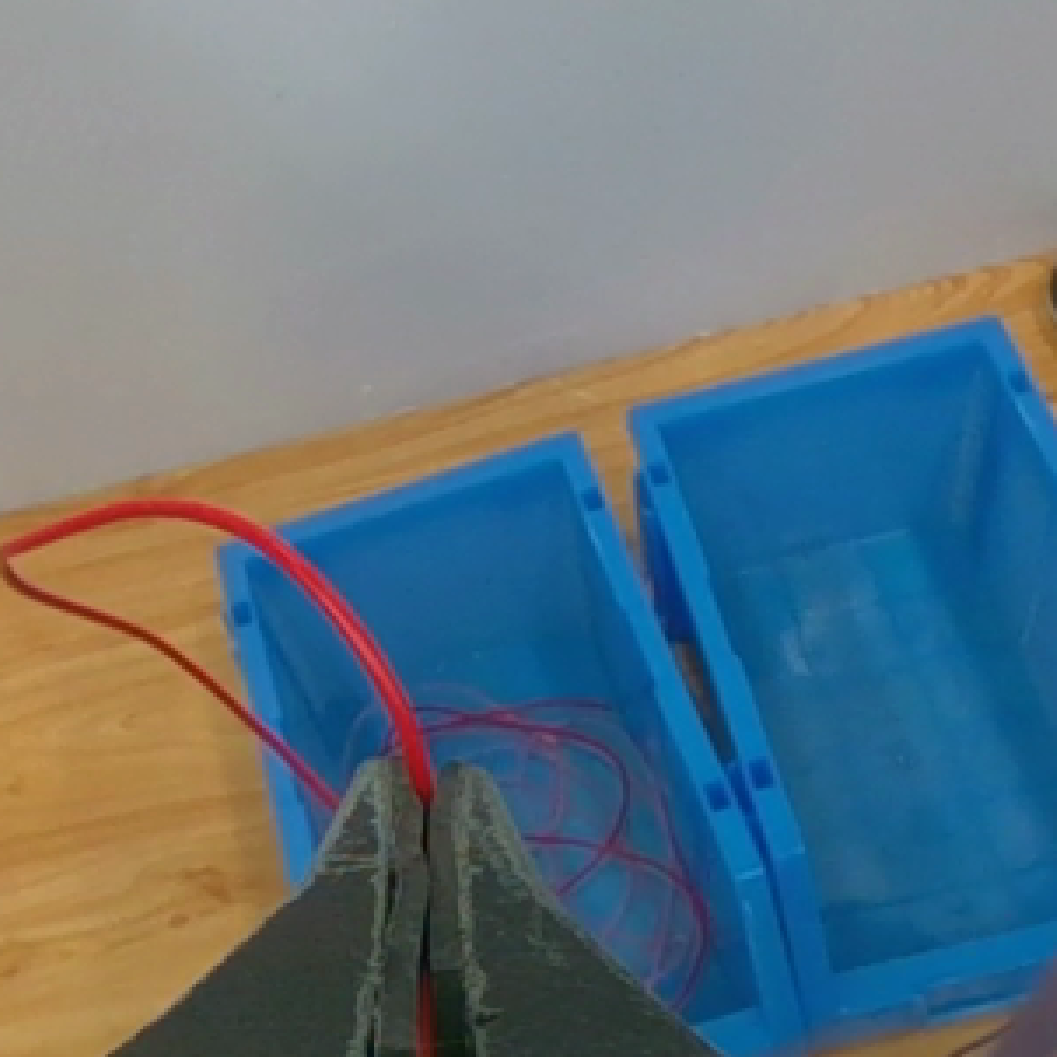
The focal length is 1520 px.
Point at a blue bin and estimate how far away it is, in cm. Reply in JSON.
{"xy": [981, 743], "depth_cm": 61.1}
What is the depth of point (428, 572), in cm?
62.7
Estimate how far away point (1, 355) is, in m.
0.705
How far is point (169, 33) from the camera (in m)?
0.587
